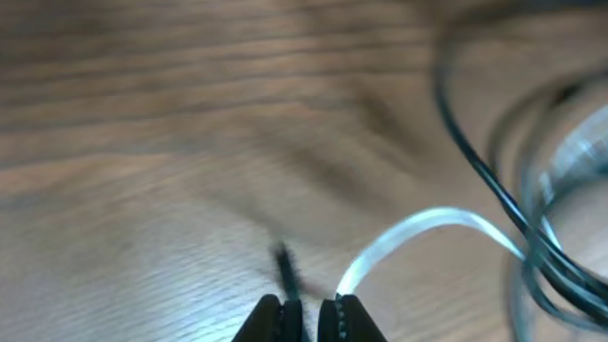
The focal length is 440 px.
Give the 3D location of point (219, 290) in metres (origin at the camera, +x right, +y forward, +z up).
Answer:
(-0.045, 0.234, -0.064)

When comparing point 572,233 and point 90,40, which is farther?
point 572,233

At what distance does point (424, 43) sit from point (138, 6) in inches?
7.03

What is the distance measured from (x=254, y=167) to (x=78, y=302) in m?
0.110

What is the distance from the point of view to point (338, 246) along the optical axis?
0.259m

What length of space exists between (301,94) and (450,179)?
117 millimetres

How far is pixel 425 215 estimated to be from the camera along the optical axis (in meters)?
0.282

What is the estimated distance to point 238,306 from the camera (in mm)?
237

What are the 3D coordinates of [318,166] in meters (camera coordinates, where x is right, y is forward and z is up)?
(0.009, 0.257, 0.003)

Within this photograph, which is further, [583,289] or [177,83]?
[583,289]

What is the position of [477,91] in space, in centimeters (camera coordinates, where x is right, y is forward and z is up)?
(12.2, 30.2, 5.6)

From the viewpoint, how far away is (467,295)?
0.290m

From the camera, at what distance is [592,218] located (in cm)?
33.5

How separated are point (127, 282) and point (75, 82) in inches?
4.05

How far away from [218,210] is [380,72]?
132 mm

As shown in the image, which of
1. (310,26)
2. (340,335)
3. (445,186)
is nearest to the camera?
(340,335)

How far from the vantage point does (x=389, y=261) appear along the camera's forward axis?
27.0 cm

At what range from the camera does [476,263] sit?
294mm

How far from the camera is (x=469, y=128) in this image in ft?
0.977

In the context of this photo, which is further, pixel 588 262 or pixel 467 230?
pixel 588 262

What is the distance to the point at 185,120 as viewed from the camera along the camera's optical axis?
0.762 ft

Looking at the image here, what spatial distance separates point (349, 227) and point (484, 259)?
106mm

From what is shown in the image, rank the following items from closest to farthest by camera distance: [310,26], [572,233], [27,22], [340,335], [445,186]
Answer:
[340,335] → [27,22] → [310,26] → [445,186] → [572,233]
